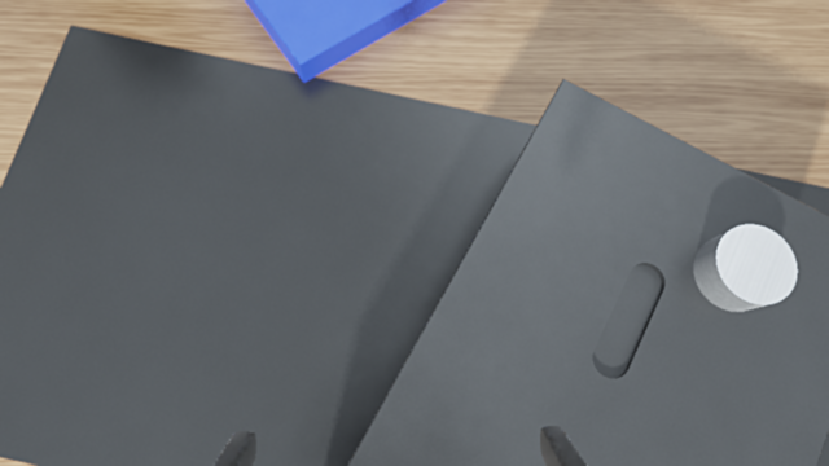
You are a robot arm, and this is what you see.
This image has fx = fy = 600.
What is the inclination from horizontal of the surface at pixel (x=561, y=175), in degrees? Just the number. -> 0
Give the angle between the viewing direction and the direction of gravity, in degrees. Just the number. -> 16
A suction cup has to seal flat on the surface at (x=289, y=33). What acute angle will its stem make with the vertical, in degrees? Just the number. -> 1
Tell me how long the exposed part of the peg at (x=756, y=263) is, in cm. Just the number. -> 1.6
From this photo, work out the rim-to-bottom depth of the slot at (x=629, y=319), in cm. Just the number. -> 0.3
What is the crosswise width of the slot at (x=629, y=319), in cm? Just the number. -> 1.4
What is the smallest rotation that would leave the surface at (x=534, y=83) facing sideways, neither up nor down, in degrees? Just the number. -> 90
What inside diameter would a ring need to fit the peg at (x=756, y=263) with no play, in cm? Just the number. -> 2.9
